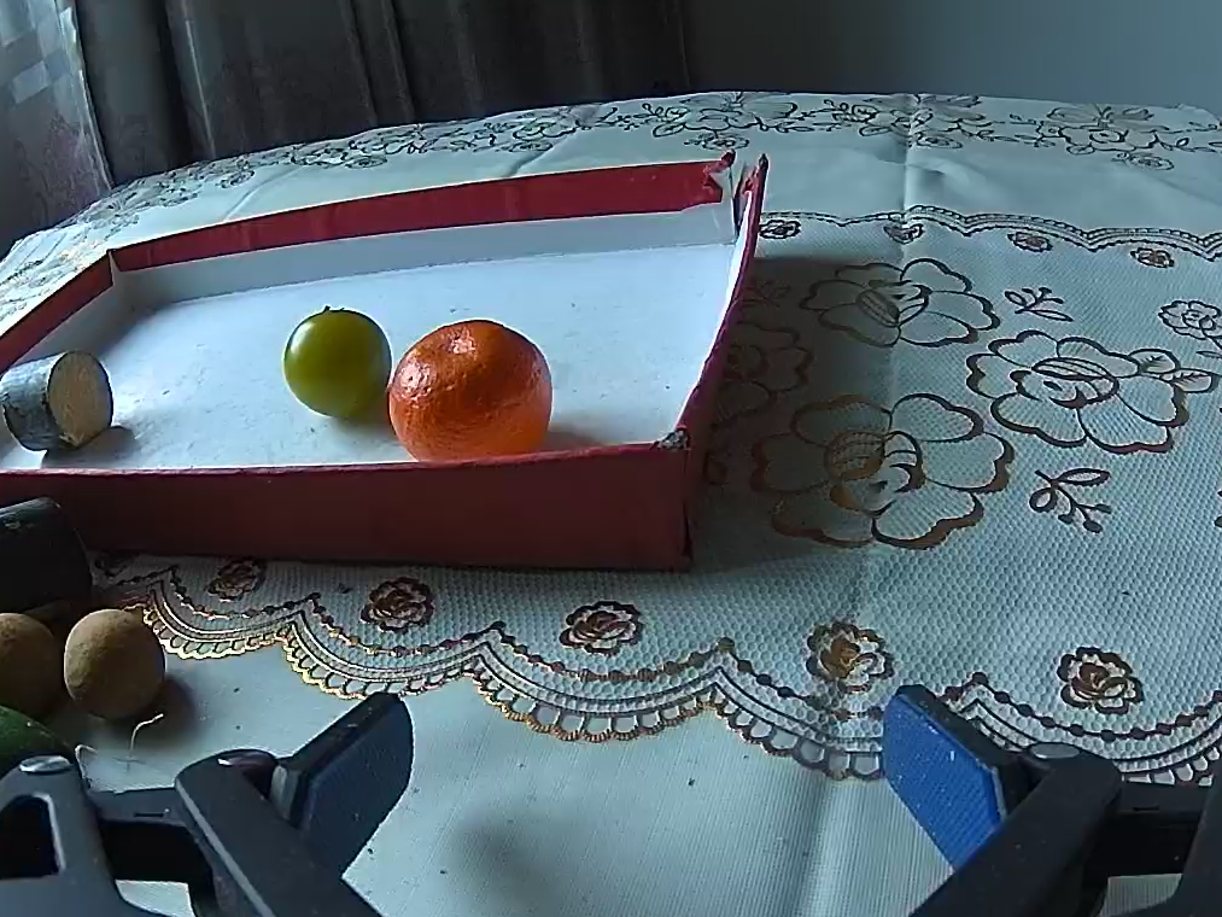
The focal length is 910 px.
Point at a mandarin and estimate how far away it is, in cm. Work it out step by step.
Position in the image: (473, 387)
Opposite edges: (387, 397), (550, 381)
Size in the image = sqrt((550 - 387)^2 + (397 - 381)^2) = 164 px
True size: about 4.4 cm
Depth = focal length * true size / size in the image = 910 * 4.4 / 164 = 24.4 cm
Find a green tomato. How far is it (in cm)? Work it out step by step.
Position in the image: (339, 349)
Opposite edges: (326, 415), (347, 310)
Size in the image = sqrt((347 - 326)^2 + (415 - 310)^2) = 107 px
True size: about 3.4 cm
Depth = focal length * true size / size in the image = 910 * 3.4 / 107 = 28.9 cm
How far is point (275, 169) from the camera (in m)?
0.589
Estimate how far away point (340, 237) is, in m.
0.371
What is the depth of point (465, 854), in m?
0.153
